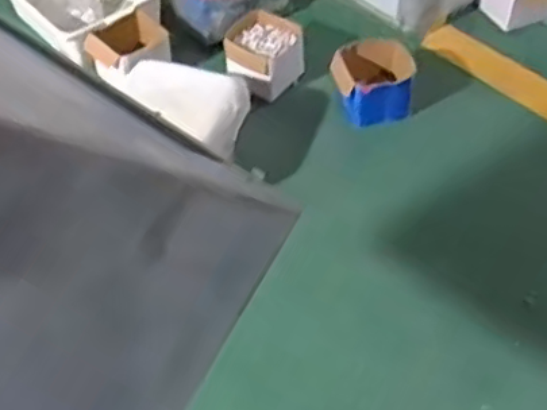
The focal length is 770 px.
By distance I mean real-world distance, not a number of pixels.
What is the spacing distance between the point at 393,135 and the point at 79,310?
52.93 inches

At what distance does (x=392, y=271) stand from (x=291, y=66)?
0.512 m

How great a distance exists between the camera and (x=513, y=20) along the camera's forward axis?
1812mm

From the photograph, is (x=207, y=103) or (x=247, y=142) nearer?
(x=207, y=103)

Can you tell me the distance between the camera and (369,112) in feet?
5.319

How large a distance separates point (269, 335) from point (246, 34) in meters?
0.724

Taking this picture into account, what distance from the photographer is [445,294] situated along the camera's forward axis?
1.486 metres

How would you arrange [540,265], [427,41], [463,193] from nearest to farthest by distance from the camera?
[540,265]
[463,193]
[427,41]

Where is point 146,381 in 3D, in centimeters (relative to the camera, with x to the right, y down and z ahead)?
(-7.4, 10.2, 44.7)

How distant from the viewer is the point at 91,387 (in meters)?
0.400

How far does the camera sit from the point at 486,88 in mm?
1708

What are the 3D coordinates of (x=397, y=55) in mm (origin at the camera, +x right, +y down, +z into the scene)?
(262, -315, 1640)

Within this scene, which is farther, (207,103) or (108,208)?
(207,103)

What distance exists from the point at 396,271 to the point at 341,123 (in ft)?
1.088

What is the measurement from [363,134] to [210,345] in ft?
3.883

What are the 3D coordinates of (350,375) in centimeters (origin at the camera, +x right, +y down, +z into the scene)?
(12.0, 26.8, 121.7)

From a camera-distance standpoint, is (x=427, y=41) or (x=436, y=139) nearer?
(x=436, y=139)

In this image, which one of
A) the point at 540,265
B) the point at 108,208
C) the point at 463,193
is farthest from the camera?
the point at 463,193

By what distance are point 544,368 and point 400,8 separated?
2.964 ft

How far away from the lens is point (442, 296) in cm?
148.6

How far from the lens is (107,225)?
32.8cm

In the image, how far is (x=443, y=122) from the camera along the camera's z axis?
1.640 metres

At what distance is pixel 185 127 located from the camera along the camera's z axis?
58.27 inches
